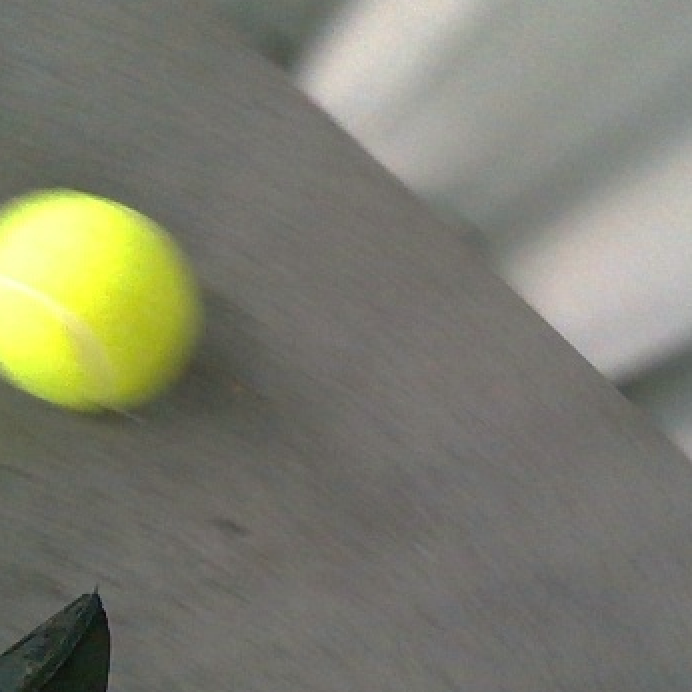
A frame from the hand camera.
**From the tips of the fingers, how far is it to the tennis ball?**
Approximately 7.3 in.

